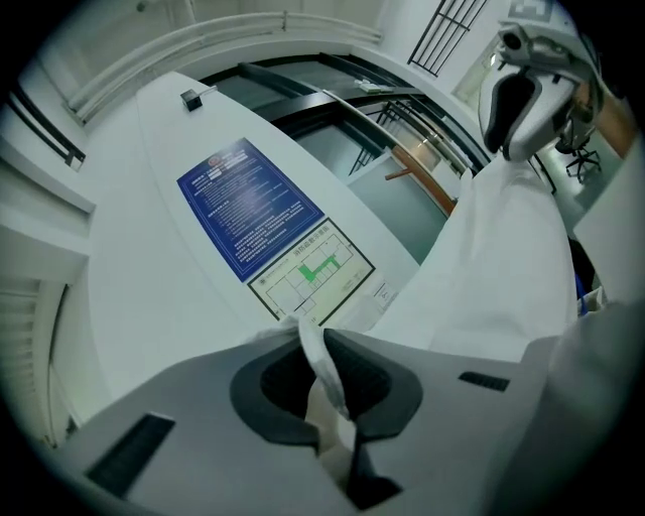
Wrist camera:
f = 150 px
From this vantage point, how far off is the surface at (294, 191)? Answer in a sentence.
Its depth is about 44.9 centimetres.
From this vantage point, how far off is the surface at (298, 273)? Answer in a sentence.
Its depth is about 40.1 centimetres.
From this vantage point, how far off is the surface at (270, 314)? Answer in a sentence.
Its depth is about 36.7 centimetres.
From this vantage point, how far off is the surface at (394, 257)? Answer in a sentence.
Its depth is about 46.7 centimetres.
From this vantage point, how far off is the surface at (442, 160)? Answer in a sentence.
Its depth is about 127.4 centimetres.
